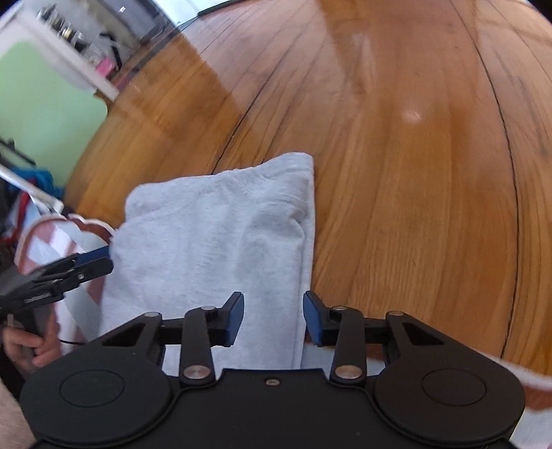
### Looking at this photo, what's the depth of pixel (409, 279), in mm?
188 millimetres from the camera.

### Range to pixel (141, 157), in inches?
The depth is 18.2 inches.

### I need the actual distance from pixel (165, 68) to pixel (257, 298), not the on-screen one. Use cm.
Around 87.4 centimetres, point to point.

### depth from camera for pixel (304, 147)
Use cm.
29.0 centimetres.

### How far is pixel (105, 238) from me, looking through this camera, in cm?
Depth: 38.7 centimetres.

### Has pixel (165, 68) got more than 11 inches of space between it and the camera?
yes

